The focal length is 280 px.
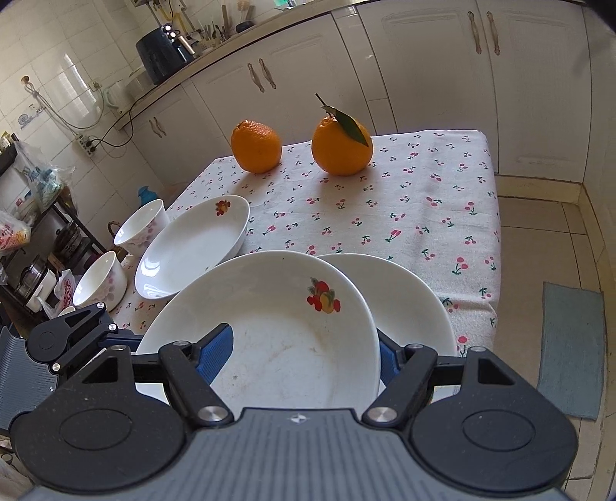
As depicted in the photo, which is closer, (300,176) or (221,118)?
(300,176)

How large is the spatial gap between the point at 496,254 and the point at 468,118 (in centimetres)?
82.7

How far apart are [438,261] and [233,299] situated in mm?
169

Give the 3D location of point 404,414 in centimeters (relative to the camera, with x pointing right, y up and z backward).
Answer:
(2.5, -3.4, -5.7)

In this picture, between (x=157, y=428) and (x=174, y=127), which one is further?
(x=174, y=127)

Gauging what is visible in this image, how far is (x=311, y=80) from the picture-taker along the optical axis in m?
0.90

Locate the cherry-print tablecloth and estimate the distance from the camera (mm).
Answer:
(424, 200), 273 mm

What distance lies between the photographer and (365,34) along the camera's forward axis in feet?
2.22

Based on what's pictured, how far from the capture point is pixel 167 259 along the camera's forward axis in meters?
0.39

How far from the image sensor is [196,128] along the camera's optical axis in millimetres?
1339

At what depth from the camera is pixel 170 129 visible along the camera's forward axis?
140.4cm

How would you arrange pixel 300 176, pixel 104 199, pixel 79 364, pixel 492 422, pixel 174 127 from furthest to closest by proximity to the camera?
pixel 104 199, pixel 174 127, pixel 300 176, pixel 79 364, pixel 492 422

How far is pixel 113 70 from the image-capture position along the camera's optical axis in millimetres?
1363

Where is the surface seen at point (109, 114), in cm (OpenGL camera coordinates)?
(-127.2, 101.8, -143.3)

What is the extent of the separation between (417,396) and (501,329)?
2.557 ft

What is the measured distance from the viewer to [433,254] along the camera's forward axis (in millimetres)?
231

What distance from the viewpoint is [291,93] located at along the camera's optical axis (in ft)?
3.22

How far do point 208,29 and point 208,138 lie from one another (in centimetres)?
72.6
